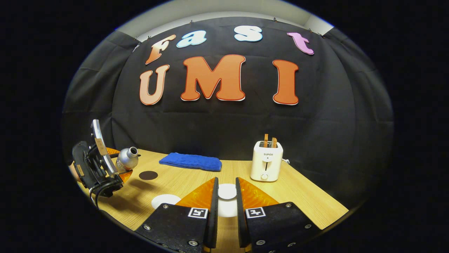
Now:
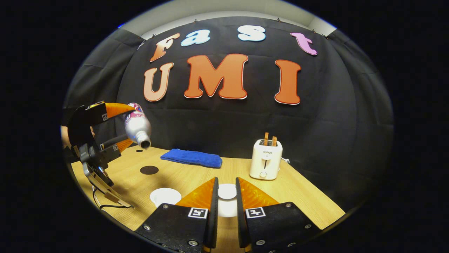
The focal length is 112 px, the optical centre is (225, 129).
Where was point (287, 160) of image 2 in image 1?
[287, 160]
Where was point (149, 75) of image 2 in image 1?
[144, 78]
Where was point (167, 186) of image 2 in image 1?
[168, 192]
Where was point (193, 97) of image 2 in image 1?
[190, 100]
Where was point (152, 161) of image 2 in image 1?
[150, 166]
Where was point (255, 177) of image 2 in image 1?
[256, 179]
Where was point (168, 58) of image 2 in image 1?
[164, 60]
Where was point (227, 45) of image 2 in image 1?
[224, 46]
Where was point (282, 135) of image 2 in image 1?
[282, 135]
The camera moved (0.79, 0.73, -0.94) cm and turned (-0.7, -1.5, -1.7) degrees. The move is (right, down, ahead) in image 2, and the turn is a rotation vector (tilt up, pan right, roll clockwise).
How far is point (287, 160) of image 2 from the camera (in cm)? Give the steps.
Match in image 1: (287, 160)
Lens distortion: too large to triangulate
Depth ≈ 61.1 cm
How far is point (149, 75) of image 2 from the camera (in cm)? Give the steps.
Match in image 1: (144, 78)
Lens distortion: too large to triangulate
Depth ≈ 67.0 cm
